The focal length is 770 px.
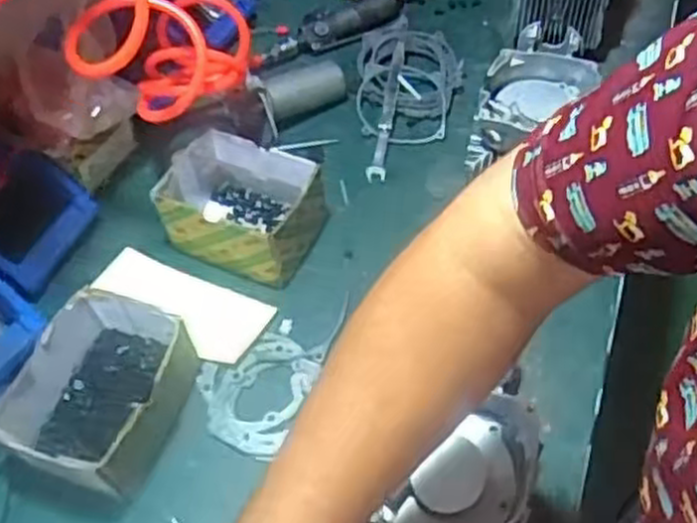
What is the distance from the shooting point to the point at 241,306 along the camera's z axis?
859 millimetres

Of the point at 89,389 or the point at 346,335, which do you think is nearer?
the point at 346,335

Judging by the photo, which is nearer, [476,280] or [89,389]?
[476,280]

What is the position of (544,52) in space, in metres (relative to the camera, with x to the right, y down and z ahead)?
(0.199, -0.212, 0.746)

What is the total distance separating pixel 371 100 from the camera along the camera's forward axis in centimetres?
97.3

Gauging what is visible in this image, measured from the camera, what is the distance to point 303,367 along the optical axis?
80.7 centimetres

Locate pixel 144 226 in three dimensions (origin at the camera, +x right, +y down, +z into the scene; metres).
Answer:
(-0.221, -0.043, 0.903)

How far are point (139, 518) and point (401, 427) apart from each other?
443 millimetres

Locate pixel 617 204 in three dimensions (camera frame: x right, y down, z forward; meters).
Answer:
(0.109, -0.023, 0.302)

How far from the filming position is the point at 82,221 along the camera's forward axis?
0.877 meters

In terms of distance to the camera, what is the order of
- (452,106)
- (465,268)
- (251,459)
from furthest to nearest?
(452,106) → (251,459) → (465,268)

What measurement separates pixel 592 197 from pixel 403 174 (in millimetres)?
636

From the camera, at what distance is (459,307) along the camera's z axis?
37.5 centimetres

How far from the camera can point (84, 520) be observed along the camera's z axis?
2.469ft

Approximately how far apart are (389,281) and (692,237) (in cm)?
15.9

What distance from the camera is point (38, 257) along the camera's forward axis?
857 millimetres

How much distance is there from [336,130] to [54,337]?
407 mm

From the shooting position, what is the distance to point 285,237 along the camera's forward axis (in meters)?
0.798

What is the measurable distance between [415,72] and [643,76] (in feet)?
2.350

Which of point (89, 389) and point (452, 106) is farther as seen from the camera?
point (452, 106)

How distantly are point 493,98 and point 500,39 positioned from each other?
34.2cm

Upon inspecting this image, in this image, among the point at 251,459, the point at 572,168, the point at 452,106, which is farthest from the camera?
the point at 452,106

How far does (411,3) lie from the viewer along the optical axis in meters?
1.062
